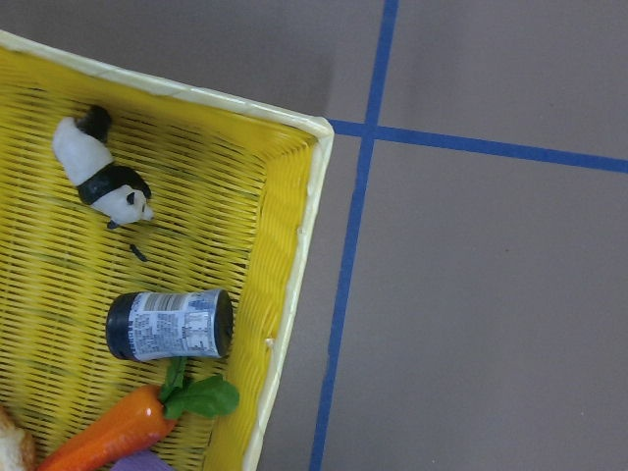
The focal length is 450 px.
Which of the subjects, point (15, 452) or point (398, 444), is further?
point (398, 444)

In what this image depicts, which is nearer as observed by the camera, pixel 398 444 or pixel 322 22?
pixel 322 22

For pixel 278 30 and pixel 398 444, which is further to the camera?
pixel 398 444

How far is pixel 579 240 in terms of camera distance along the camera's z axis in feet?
1.187

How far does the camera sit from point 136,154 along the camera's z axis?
33.0 centimetres

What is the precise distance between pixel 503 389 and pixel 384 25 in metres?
0.308

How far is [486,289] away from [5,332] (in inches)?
15.04

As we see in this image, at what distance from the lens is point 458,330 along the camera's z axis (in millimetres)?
372

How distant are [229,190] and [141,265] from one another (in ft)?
0.296

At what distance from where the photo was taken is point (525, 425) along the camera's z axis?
390 mm

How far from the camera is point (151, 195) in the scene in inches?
13.11

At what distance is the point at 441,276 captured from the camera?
36.3cm

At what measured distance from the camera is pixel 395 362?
1.231 ft

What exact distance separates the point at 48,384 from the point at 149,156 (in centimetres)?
20.0

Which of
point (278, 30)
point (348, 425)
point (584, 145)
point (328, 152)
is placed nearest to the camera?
point (328, 152)

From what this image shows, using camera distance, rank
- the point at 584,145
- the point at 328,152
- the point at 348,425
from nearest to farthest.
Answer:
the point at 328,152 < the point at 584,145 < the point at 348,425

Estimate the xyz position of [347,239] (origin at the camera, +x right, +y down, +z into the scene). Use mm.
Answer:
(26, 5, 354)

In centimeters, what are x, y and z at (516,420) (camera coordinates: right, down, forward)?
(17.4, 16.1, 38.9)

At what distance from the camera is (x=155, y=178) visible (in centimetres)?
33.4

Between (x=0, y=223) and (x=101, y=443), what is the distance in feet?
0.594

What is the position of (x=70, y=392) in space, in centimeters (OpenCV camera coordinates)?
(-19.5, 12.7, 36.2)

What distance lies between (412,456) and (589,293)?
202mm

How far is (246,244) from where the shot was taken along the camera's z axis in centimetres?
34.3
